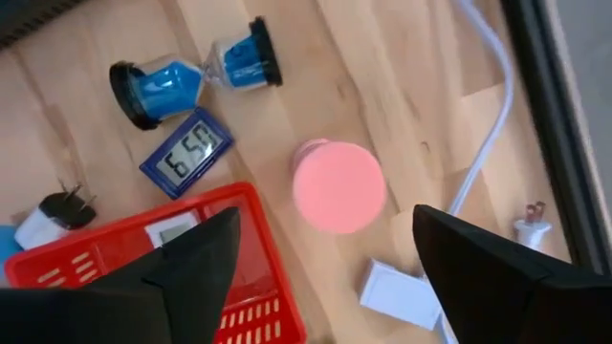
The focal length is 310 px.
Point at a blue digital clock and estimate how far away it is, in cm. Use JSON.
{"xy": [184, 158], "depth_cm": 22.4}
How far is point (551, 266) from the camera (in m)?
0.065
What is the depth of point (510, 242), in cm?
7.7
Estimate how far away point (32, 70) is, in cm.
22.3
